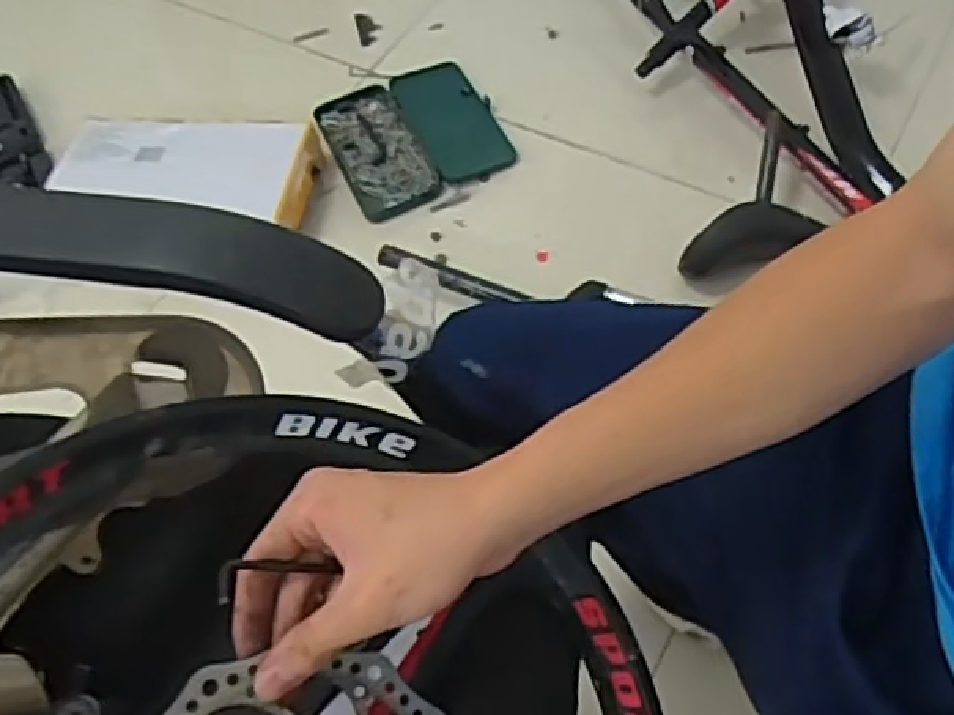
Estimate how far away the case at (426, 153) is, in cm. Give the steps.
Endpoints: (337, 167), (489, 102)
True size ≈ 24.9 cm
Size in the image = √((489 - 337)² + (167 - 102)²) = 165 px
Focal length ≈ 900 px
Distance from the camera = focal length · true size / size in the image = 900 · 24.9 / 165 = 135.8 cm
